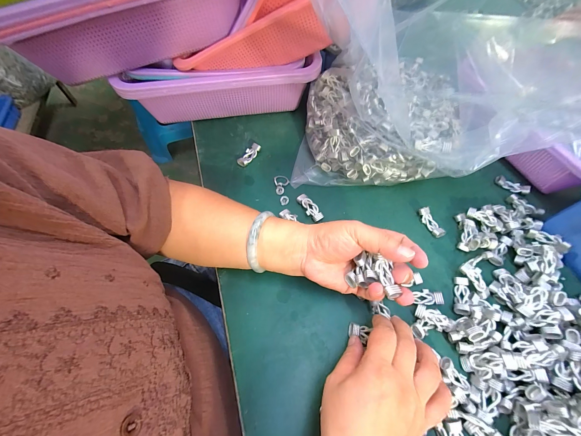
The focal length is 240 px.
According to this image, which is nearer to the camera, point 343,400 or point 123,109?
point 343,400

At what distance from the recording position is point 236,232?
25.8 centimetres

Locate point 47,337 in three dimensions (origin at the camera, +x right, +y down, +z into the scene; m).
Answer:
(-0.133, 0.065, 0.134)

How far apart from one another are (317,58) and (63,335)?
41.2 cm

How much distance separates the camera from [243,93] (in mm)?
365

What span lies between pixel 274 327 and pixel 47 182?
23.3 centimetres

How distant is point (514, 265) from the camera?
1.035ft

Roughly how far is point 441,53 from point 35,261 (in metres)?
0.55

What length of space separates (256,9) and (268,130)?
16.1cm

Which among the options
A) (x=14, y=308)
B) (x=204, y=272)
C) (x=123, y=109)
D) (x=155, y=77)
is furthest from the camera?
(x=123, y=109)

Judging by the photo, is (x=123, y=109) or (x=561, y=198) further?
(x=123, y=109)

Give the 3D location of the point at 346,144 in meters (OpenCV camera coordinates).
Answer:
(0.081, -0.106, 0.355)

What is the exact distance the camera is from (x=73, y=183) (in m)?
0.18

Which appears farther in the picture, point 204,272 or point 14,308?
point 204,272

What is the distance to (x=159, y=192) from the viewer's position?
0.26 meters

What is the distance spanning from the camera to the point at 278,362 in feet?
0.84

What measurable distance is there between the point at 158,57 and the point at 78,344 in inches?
13.44

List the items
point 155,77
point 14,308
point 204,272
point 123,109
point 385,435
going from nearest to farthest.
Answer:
point 14,308, point 385,435, point 155,77, point 204,272, point 123,109

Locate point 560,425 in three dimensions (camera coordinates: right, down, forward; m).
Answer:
(0.228, 0.176, 0.207)

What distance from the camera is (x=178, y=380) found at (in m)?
0.19

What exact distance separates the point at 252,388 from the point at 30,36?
42.7 centimetres

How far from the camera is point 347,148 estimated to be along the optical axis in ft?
1.14

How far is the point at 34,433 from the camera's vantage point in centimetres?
12.1
